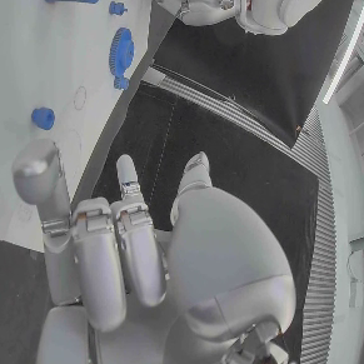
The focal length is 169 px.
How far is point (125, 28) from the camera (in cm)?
20.5
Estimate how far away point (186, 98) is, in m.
0.94
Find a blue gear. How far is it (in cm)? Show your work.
Pixel: (122, 55)
Opposite edges: (115, 86), (126, 29)
Apparent size = √((126 - 115)² + (86 - 29)²) = 58 px
Physical size ≈ 7.3 cm
Distance from the camera = focal length · physical size / apparent size = 169 · 7.3 / 58 = 21.3 cm
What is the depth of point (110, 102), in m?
0.26
